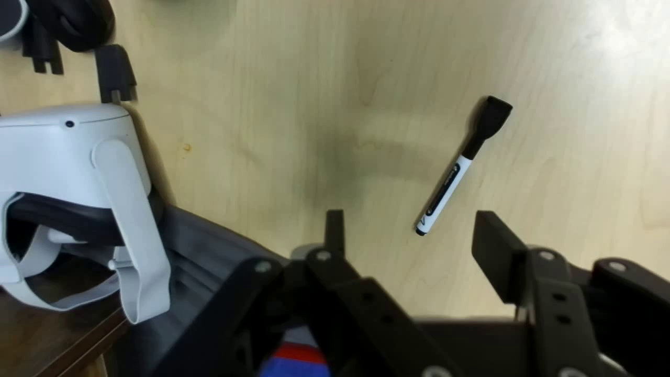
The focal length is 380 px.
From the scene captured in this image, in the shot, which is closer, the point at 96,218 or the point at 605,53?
the point at 605,53

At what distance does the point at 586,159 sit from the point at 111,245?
393 mm

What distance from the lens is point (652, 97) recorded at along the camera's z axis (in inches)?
10.60

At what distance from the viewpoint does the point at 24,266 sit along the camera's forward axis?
32.4cm

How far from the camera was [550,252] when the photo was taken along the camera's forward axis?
0.12 metres

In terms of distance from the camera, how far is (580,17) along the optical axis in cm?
26.3

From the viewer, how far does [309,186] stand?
35.6 centimetres

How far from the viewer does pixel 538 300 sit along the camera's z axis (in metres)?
0.09

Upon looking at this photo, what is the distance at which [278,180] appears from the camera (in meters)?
0.36

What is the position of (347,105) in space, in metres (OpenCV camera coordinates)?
(0.007, -0.069, 0.321)

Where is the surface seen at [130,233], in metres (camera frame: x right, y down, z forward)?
(-0.170, 0.037, 0.313)

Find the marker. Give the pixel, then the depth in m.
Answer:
(454, 177), 0.313 m

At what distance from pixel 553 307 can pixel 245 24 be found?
307 millimetres

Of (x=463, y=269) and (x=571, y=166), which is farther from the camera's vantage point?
(x=463, y=269)

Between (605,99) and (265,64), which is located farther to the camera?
(265,64)

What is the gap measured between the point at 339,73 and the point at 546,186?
0.19 meters

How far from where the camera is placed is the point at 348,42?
30.4 centimetres

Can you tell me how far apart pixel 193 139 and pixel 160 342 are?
233mm
